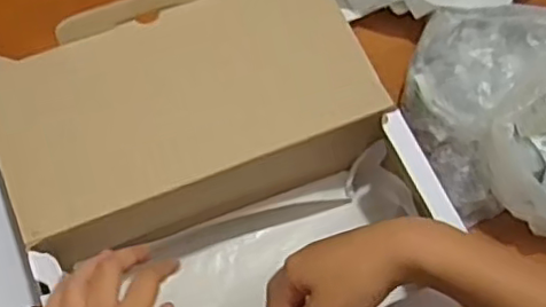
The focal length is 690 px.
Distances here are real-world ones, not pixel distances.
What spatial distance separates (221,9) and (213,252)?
19.2 cm

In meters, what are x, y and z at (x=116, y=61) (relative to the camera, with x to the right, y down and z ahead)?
(-0.120, -0.070, 0.531)

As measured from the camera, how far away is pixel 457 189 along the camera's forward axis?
567 millimetres

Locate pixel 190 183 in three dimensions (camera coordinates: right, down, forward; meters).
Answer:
(-0.063, 0.023, 0.524)

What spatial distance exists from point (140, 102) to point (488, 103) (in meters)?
0.26

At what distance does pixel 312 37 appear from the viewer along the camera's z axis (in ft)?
1.76

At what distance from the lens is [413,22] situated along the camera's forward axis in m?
0.65

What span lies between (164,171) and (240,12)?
0.14 metres

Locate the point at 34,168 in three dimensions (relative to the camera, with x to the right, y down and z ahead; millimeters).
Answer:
(-172, 11, 492)

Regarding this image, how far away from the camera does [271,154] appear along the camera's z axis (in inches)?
20.95

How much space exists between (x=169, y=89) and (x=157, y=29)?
48 mm

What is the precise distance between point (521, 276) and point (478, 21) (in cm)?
27.8

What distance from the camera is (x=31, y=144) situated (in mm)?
498

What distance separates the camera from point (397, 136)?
0.50 meters

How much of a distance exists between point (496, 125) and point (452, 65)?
7.8cm

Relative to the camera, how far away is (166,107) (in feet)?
1.74

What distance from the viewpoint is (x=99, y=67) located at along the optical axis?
52.8cm

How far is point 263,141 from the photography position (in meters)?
0.53
